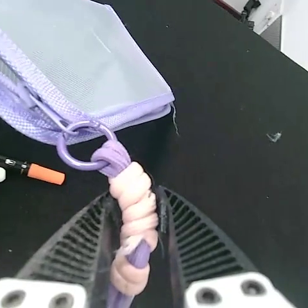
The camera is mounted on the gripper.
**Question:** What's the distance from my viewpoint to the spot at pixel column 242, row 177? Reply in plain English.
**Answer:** 30 cm or so.

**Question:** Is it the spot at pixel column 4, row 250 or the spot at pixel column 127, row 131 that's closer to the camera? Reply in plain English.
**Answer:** The spot at pixel column 4, row 250, it seems.

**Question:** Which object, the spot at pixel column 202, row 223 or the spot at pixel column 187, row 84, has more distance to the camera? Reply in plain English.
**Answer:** The farther one is the spot at pixel column 187, row 84.

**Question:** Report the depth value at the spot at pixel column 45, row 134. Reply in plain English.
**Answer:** Approximately 14 cm.

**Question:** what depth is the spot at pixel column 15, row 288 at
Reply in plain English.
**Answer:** Roughly 7 cm.

